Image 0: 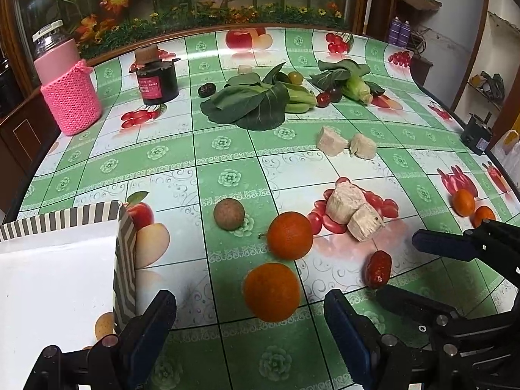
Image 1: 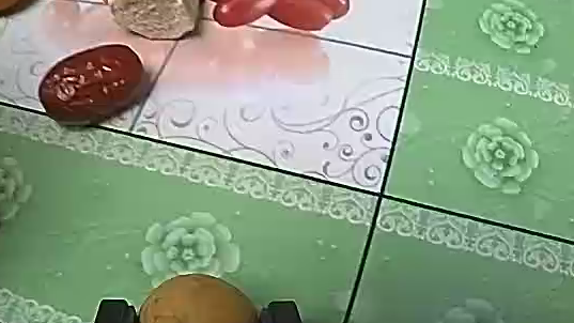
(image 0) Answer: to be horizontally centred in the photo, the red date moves left.
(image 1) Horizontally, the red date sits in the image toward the left.
